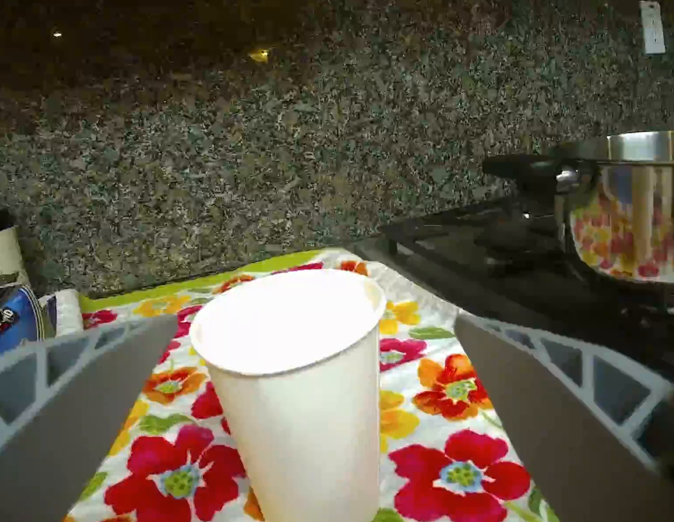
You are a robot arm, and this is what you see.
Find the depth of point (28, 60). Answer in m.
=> About 0.468 m.
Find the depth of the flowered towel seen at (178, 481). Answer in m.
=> About 0.239 m.
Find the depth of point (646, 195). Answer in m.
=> About 0.247 m.
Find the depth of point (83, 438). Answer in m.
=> About 0.078 m.
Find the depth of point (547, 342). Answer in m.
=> About 0.088 m.
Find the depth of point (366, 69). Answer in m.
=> About 0.613 m.
